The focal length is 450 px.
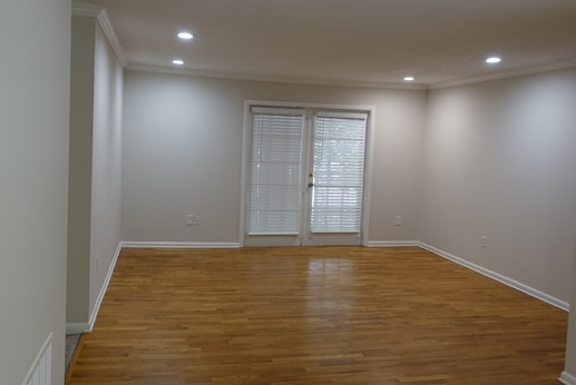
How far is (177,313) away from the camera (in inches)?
152

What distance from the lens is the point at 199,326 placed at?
11.8 ft

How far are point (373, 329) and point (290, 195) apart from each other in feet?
9.97

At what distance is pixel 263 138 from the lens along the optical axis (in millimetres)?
6306

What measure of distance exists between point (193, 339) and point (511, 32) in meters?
3.33

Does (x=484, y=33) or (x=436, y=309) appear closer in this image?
(x=484, y=33)

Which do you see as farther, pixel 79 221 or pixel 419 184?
pixel 419 184

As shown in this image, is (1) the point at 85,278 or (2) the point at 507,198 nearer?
(1) the point at 85,278

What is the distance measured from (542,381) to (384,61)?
322 centimetres

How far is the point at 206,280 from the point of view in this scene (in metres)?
4.80

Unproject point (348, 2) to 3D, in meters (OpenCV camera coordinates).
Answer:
(0.38, -1.21, 2.85)

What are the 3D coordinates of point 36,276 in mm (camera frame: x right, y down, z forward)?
(-1045, 349, 1846)

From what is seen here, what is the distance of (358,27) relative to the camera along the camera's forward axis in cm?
343

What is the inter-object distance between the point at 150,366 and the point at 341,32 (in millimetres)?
2839

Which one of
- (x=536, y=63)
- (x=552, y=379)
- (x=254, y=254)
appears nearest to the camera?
(x=552, y=379)

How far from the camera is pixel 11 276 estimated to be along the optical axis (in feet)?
5.01

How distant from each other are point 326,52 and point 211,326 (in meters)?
2.77

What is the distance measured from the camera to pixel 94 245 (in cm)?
350

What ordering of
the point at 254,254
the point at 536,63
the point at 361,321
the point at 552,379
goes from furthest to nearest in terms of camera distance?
the point at 254,254 > the point at 536,63 > the point at 361,321 > the point at 552,379

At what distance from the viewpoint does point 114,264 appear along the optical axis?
5.14 meters

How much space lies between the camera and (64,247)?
92.8 inches

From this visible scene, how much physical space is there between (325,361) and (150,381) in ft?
3.81

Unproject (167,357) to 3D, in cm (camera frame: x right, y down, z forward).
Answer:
(-82, 112, 306)
